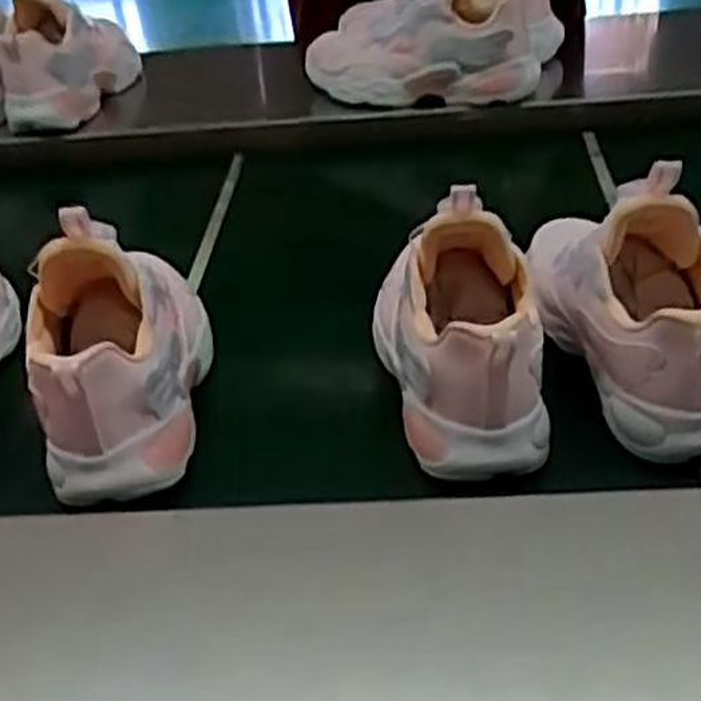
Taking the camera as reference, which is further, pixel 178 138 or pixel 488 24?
pixel 178 138

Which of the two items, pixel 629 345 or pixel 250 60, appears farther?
pixel 250 60

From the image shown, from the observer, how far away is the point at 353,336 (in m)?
1.188

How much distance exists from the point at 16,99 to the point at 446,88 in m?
0.406

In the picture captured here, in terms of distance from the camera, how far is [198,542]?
1.529 ft

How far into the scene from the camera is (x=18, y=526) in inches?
18.58

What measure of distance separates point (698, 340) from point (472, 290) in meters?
0.135

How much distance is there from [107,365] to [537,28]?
541 millimetres

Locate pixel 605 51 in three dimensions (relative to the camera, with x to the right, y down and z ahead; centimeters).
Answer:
(32.4, -37.9, 120.7)

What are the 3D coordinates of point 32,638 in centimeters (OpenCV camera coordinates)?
(-16.1, 14.6, 48.4)

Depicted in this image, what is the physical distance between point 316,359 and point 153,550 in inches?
29.99

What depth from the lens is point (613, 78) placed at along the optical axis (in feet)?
3.983

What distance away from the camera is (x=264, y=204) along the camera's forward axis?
40.56 inches

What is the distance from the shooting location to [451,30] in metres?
0.815

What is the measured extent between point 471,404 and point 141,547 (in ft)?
0.581

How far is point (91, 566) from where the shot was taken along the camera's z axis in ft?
1.548

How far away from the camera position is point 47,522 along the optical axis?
469 millimetres

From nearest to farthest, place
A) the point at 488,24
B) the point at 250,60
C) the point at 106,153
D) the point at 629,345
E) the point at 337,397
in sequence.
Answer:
the point at 629,345
the point at 488,24
the point at 106,153
the point at 250,60
the point at 337,397

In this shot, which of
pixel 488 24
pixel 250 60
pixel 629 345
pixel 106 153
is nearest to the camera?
pixel 629 345

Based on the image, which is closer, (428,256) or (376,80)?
(428,256)

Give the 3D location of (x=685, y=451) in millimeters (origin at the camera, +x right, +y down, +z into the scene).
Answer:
(169, 51, 474)

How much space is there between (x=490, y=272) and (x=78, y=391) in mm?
231

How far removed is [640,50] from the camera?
3.999 feet
